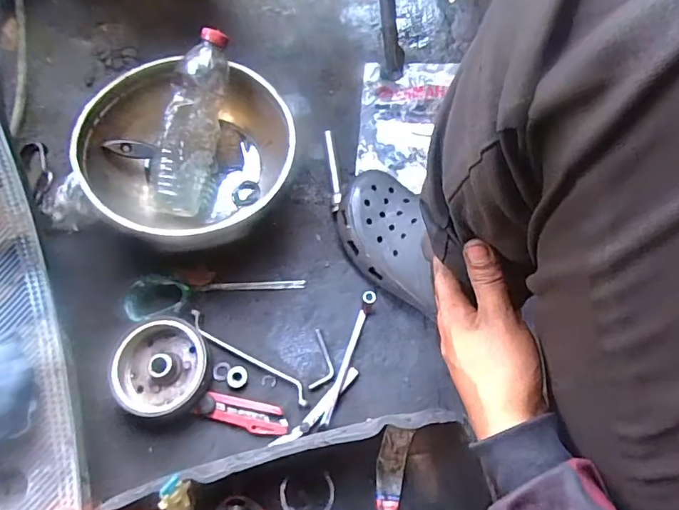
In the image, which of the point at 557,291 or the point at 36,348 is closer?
the point at 557,291

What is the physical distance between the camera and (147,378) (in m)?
0.587

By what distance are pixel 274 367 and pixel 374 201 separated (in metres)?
0.239

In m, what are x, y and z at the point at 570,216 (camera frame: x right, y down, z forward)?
(0.105, -0.017, 0.225)

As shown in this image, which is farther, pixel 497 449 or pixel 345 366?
pixel 345 366

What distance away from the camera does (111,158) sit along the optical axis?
25.61 inches

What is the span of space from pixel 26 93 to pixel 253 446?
22.20 inches

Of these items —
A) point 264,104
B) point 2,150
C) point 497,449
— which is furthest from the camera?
point 264,104

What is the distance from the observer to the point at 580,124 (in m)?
0.198

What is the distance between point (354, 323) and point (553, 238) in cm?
39.9

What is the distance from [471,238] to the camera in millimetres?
341

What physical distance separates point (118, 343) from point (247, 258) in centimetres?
18.0

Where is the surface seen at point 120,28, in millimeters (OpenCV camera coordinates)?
(-329, -340, 745)

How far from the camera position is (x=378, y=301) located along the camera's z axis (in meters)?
0.626

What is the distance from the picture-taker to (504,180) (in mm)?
253

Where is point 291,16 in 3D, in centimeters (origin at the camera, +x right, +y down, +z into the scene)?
(-7.4, -36.3, 75.8)

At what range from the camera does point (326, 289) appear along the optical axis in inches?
24.74

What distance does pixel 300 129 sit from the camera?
0.708m

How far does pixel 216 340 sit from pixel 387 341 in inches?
8.34

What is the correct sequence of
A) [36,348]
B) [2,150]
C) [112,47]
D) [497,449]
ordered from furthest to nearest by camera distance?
[112,47], [2,150], [36,348], [497,449]

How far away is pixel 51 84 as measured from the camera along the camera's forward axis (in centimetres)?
69.7

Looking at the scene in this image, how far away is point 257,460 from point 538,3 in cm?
40.5
